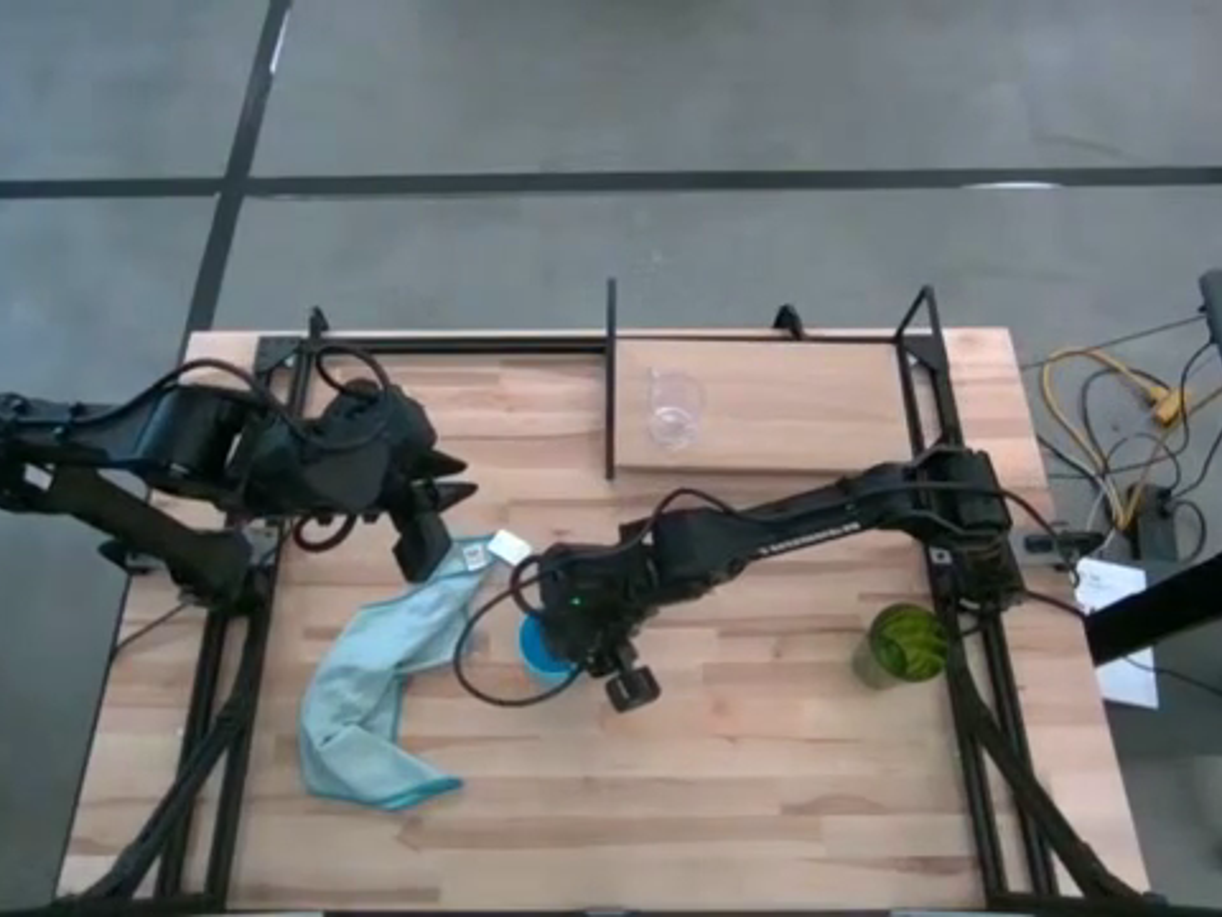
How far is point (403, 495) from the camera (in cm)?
65.7
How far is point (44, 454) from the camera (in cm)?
60.8
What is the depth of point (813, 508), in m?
0.69
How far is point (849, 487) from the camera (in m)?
0.69
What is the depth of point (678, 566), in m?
0.72
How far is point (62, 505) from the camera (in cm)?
72.1
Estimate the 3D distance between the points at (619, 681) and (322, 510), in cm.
35.5
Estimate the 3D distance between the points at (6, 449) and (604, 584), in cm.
49.4
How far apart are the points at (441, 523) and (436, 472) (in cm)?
10.9
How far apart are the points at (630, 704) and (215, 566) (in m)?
0.47
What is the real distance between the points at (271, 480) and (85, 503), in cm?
32.0
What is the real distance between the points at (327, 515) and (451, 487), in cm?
10.8
